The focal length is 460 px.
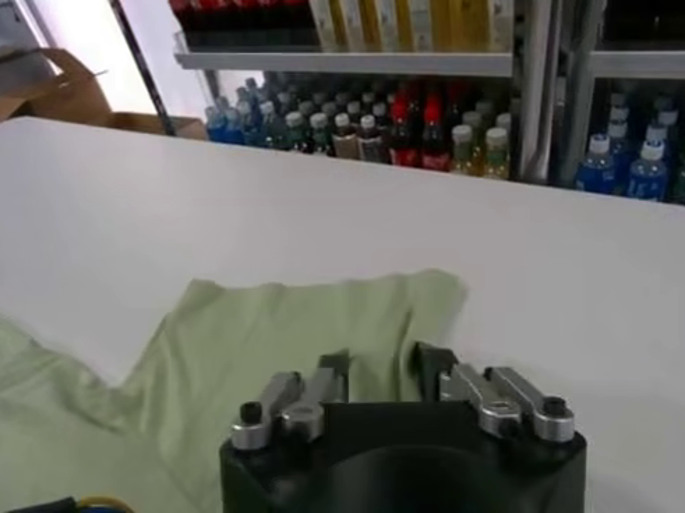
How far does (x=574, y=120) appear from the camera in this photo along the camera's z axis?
0.781 metres

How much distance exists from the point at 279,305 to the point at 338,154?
2.759 ft

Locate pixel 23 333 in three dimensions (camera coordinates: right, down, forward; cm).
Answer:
(-20.0, 4.9, 30.4)

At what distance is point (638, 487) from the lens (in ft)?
0.520

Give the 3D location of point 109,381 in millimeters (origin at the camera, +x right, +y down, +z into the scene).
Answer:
(-124, 67, 255)

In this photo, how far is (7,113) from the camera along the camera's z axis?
2.338 metres

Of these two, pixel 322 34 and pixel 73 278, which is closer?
pixel 73 278

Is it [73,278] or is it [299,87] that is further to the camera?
[299,87]

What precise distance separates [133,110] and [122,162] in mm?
2445

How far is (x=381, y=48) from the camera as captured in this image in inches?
35.21

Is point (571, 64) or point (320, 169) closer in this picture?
point (320, 169)

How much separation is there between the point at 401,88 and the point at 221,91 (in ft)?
4.494

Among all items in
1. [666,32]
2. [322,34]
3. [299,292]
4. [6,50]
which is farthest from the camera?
[6,50]

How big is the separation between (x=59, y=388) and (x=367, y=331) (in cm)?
16.9

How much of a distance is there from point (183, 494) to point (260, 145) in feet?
3.642

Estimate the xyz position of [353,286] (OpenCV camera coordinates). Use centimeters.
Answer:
(0.7, 1.8, 27.3)

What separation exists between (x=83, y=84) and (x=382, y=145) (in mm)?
2183

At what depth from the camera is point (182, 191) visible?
1.369 feet

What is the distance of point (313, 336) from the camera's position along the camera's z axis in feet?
0.818

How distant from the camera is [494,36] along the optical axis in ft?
2.493

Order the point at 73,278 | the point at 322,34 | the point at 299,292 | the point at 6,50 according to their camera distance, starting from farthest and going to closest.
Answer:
the point at 6,50 > the point at 322,34 > the point at 73,278 > the point at 299,292

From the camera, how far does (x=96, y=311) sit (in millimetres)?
308

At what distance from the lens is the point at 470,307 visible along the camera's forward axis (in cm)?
24.2
